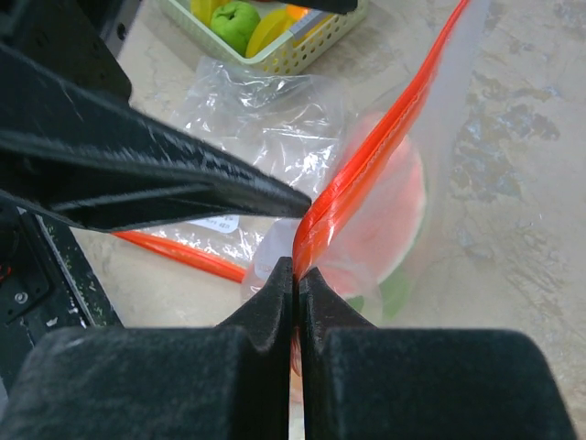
### Would you say the spot at pixel [263, 79] is behind the spot at pixel [130, 397], depth-wise, from the camera's view? Yes or no?
Yes

### Please report the distance between the lens and the spot at pixel [33, 94]. Answer in m. Leave out the unit.
0.072

### 0.27 m: is the spot at pixel [288, 64] farther than that from the camera? Yes or no?
Yes

### the depth at the spot at pixel [468, 236]? Answer in m. Leave out the unit.
0.381

### The spot at pixel [161, 131] — depth? Answer in m. Leave out the unit.
0.089

